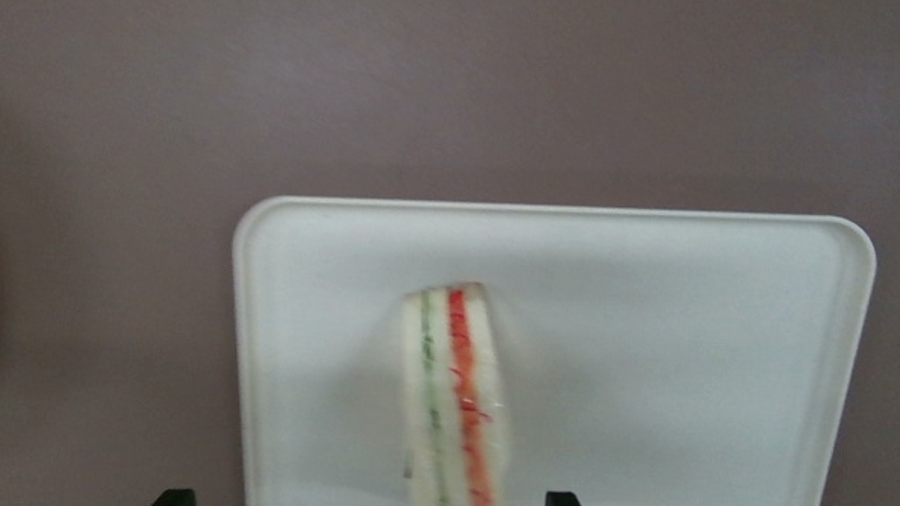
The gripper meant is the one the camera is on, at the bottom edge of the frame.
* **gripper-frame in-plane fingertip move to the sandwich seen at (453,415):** 3.2 centimeters to the right; 3.1 centimeters down
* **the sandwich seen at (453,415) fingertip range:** 15.8 centimeters
